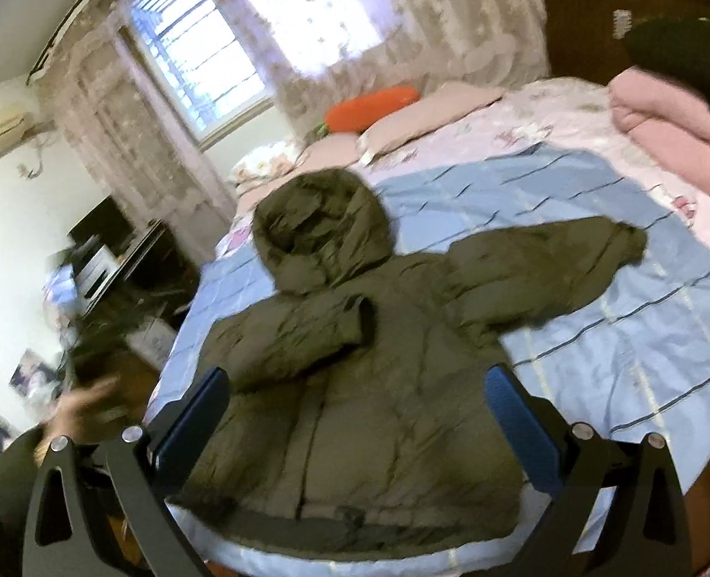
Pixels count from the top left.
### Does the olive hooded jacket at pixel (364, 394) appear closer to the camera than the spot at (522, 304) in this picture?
no

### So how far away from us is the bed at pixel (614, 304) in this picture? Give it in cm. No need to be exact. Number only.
35

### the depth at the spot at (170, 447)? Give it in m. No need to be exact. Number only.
0.07

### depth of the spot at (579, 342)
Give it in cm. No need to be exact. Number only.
35

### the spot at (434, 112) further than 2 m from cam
no

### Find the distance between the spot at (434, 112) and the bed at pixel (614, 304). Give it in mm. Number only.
1156

